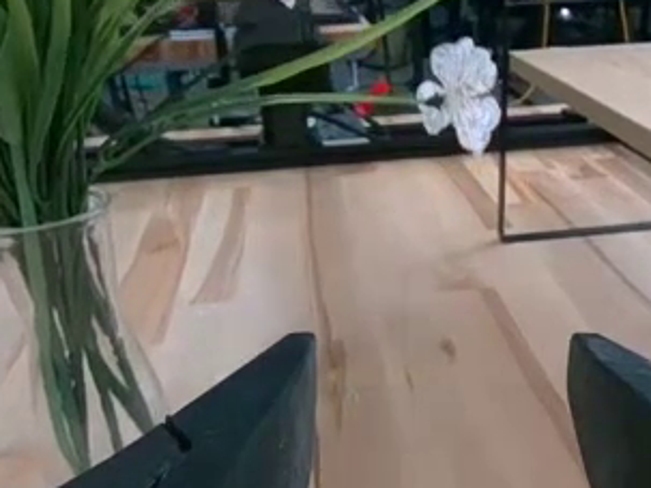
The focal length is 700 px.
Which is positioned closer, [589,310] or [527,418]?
[527,418]

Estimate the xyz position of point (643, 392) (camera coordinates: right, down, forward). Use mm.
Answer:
(38, 18, 81)

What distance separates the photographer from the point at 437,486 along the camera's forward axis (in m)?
0.309

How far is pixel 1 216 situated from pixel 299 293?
278 millimetres

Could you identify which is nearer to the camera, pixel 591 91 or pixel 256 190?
pixel 591 91

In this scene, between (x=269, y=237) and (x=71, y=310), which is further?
(x=269, y=237)

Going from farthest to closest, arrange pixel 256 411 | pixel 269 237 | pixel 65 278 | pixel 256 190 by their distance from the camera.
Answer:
pixel 256 190, pixel 269 237, pixel 65 278, pixel 256 411

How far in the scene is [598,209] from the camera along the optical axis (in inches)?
22.73

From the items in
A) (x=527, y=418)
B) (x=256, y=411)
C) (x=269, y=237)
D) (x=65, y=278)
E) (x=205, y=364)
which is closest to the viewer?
(x=256, y=411)

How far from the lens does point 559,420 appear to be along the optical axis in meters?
0.341

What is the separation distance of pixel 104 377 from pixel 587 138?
635 mm

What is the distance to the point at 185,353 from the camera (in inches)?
16.85

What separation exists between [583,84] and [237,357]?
0.828ft

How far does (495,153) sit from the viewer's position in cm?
73.1

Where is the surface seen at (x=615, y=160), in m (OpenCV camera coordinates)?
(0.292, -0.085, 0.682)

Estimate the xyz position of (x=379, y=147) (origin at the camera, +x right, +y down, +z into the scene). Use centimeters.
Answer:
(5.8, -10.2, 73.8)

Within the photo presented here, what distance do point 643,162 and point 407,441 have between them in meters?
0.474

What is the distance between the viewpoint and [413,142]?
73.9 cm

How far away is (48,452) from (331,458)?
0.141 meters

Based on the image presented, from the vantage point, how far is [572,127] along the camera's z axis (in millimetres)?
742

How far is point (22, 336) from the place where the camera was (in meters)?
0.463

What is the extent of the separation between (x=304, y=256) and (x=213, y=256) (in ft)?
0.231

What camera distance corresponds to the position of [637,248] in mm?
504
